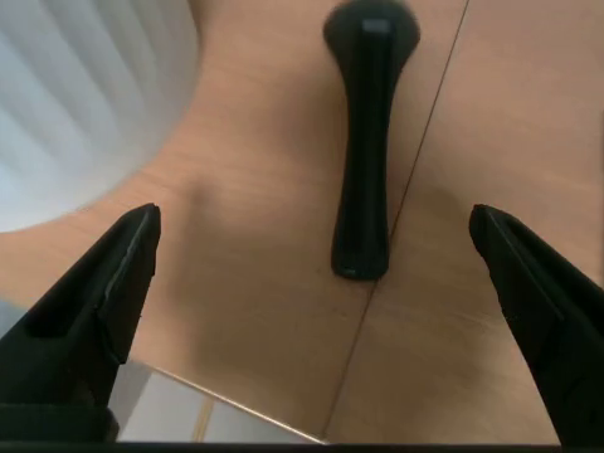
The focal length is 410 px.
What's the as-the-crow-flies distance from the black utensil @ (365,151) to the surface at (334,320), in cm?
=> roughly 8.2 cm
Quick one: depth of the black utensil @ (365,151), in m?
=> roughly 0.201 m
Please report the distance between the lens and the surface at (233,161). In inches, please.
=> roughly 8.3 in
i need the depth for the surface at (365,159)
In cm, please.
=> roughly 19.9 cm
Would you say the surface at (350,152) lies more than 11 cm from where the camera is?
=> yes
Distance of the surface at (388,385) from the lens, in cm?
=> roughly 16.8 cm
